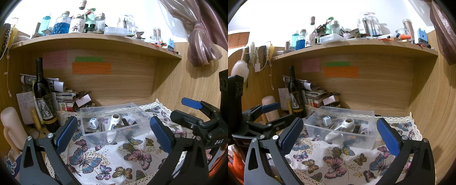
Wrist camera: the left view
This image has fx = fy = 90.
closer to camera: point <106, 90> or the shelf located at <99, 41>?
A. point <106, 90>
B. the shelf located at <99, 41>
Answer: B. the shelf located at <99, 41>
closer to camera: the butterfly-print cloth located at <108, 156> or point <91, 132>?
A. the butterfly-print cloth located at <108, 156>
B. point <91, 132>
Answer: A. the butterfly-print cloth located at <108, 156>
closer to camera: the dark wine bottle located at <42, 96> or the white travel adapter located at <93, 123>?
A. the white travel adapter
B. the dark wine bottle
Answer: B. the dark wine bottle
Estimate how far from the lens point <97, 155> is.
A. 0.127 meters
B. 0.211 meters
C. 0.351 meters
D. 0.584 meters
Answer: B. 0.211 meters
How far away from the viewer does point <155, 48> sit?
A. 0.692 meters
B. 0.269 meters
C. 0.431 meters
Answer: B. 0.269 meters
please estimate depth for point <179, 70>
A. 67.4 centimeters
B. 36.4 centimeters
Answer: B. 36.4 centimeters
